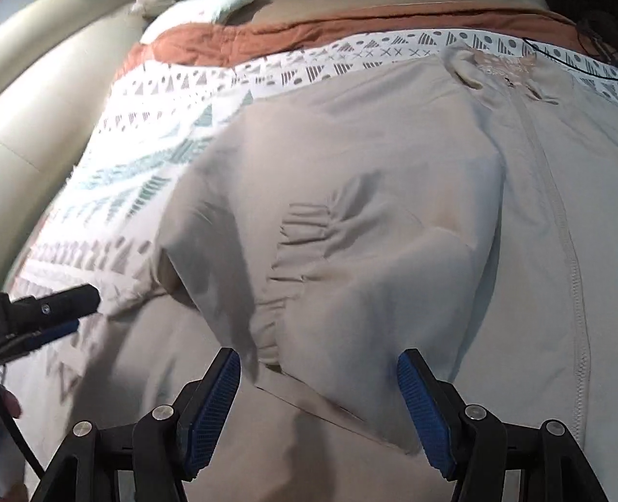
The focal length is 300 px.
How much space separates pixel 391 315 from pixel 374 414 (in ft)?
0.155

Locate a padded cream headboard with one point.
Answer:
(30,70)

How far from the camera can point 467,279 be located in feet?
0.457

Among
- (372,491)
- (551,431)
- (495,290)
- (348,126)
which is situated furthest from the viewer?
(348,126)

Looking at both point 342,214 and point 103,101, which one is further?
point 103,101

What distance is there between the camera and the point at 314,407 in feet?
0.474

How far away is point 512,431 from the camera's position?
0.207ft

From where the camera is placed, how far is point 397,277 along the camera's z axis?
14.2 centimetres

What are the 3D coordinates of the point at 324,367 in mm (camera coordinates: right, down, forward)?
(7, 51, 129)

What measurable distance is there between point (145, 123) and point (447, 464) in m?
0.754

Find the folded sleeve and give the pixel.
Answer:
(320, 259)

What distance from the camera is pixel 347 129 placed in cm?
27.0

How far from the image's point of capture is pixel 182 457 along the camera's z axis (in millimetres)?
62

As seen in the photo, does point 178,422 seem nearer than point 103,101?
Yes

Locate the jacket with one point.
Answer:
(563, 239)

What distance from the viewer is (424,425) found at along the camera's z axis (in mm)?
79

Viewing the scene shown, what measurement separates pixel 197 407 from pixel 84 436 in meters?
0.039

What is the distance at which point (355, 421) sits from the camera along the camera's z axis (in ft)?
0.443

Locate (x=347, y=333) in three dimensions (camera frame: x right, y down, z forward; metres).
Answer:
(0.017, 0.036, 0.132)
